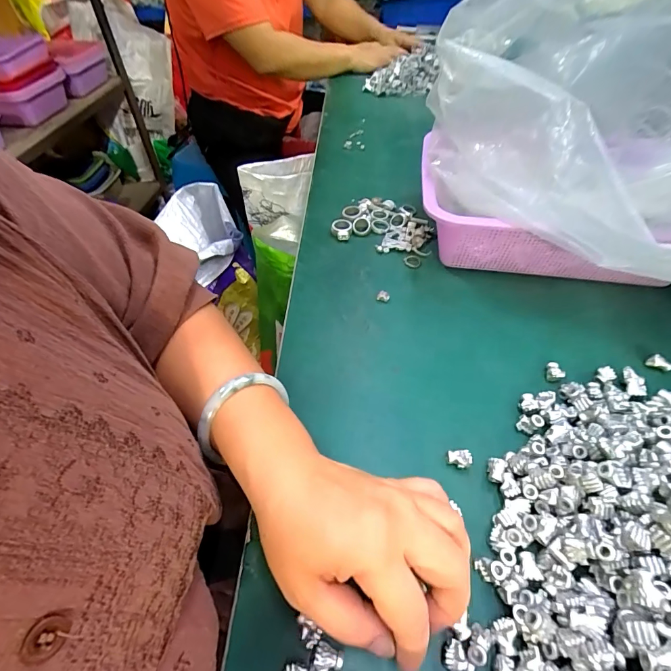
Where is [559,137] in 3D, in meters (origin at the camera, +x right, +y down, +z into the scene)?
(0.185, -0.164, 0.315)

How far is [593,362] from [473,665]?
256 mm

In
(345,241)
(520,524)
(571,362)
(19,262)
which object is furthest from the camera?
(345,241)

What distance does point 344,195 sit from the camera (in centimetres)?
54.5

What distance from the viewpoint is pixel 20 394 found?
14.1cm

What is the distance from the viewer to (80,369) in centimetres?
16.7

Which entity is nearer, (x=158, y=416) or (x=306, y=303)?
(x=158, y=416)

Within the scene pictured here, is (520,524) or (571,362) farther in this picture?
(571,362)

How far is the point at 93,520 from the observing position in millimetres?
144

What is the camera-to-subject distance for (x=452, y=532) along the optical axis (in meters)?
0.20

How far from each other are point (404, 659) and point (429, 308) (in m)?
0.28

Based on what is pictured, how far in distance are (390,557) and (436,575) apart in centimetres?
2.8

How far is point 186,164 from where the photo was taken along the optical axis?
120.3cm

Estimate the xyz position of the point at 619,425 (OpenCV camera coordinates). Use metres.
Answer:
(0.204, 0.064, 0.273)

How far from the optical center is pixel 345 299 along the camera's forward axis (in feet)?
1.33

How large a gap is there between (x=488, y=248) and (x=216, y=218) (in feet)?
2.28

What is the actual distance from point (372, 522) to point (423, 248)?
34.3 cm

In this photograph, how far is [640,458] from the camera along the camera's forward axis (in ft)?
0.84

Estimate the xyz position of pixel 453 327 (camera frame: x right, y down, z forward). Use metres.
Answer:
(0.115, -0.008, 0.370)

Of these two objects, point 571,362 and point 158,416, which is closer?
point 158,416

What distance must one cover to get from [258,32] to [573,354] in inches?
32.77

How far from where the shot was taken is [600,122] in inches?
21.94

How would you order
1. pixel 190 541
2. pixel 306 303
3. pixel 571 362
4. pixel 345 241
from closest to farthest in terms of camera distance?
pixel 190 541 → pixel 571 362 → pixel 306 303 → pixel 345 241
